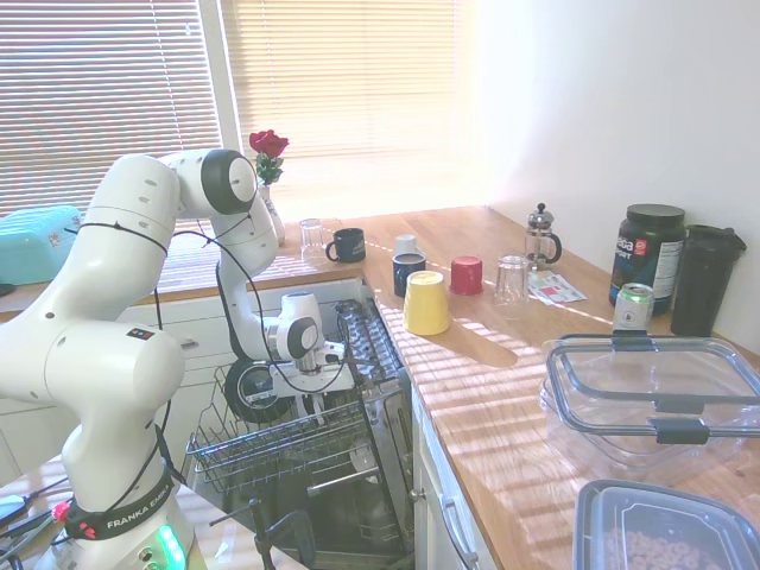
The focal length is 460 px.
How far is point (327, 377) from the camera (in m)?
1.115
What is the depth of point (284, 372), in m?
1.112
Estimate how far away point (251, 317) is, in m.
1.002
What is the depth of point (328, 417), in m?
1.153
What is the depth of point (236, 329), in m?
0.970
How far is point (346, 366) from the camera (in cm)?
110.0
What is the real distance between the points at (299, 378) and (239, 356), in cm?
18.6
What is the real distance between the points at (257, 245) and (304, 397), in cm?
46.1
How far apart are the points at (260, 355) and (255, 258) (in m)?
0.239
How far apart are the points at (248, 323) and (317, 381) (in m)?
0.239
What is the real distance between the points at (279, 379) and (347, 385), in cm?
16.4
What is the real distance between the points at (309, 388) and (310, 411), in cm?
6.7
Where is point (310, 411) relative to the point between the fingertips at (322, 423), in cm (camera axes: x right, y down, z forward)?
-2.7, -3.6, -2.1
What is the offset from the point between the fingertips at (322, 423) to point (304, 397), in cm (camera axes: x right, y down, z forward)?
-4.0, -7.4, -3.2
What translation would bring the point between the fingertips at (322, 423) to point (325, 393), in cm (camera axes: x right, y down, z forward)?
1.3, -8.3, -3.5
